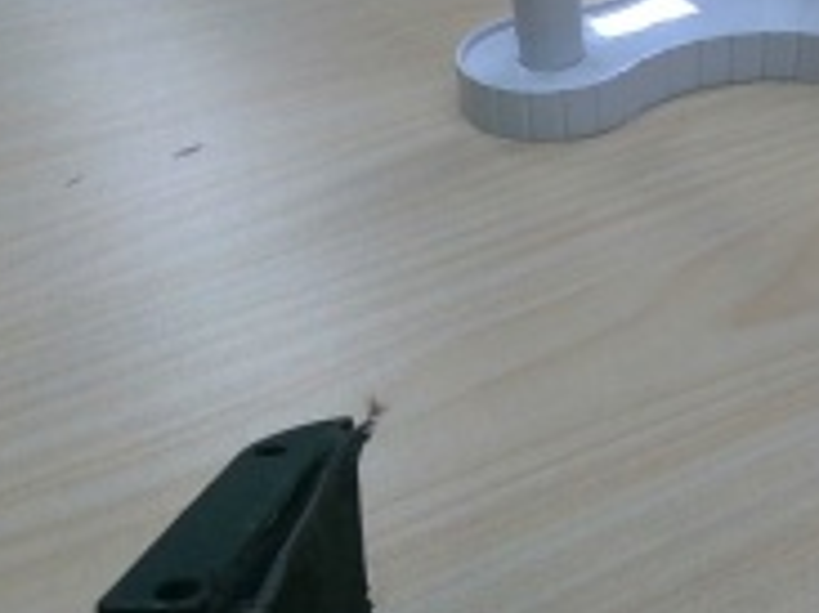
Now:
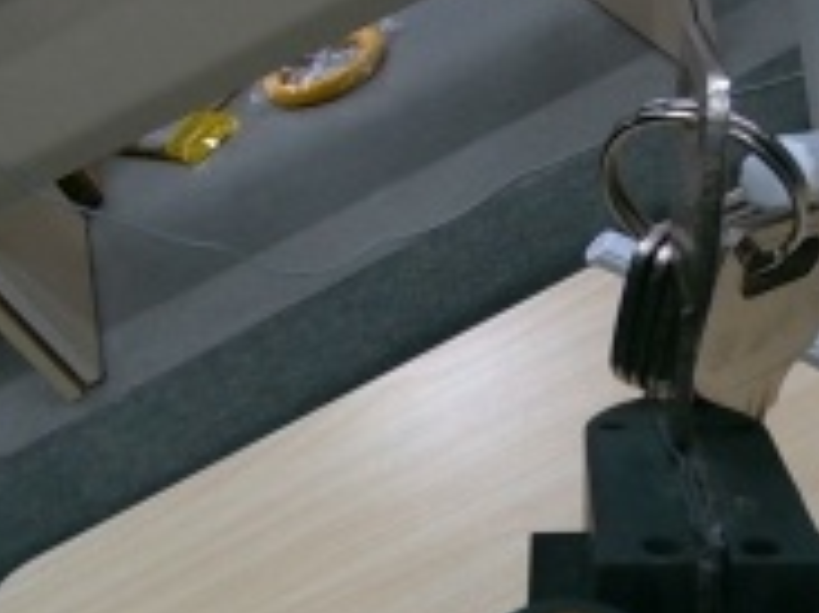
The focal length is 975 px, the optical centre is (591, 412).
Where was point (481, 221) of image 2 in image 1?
hidden
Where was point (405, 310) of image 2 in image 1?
hidden
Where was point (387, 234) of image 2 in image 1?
hidden
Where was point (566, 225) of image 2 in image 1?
hidden
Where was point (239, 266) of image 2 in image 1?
hidden
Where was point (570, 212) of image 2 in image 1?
hidden
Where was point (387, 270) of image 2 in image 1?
hidden
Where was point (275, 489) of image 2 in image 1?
out of view
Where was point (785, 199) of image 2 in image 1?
out of view
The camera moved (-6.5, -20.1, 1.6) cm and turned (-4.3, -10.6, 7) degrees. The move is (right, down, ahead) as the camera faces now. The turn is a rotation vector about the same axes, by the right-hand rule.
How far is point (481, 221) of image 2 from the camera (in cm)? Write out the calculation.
Match in image 1: hidden, so can't triangulate
Depth ≈ 169.3 cm
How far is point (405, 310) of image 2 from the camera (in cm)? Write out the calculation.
Match in image 1: hidden, so can't triangulate
Depth ≈ 158.6 cm
